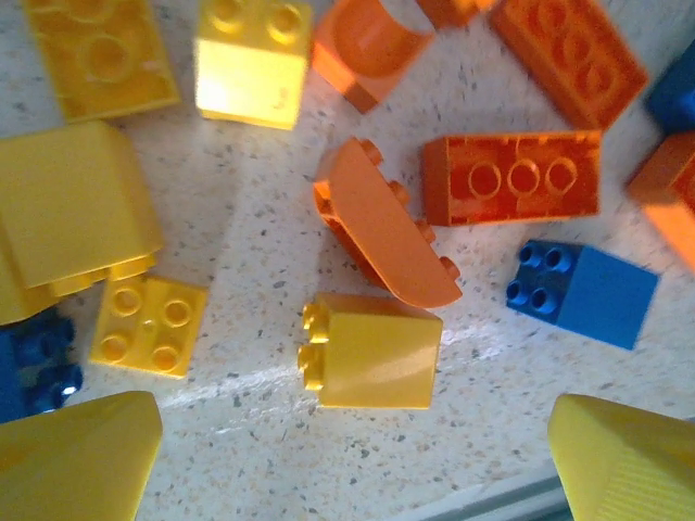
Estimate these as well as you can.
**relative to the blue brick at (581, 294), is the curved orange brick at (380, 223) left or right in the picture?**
Left.

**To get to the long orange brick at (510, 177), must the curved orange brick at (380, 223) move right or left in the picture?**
Right.

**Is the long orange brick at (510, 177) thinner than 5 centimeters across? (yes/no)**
Yes.

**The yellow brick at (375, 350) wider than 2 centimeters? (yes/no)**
Yes.

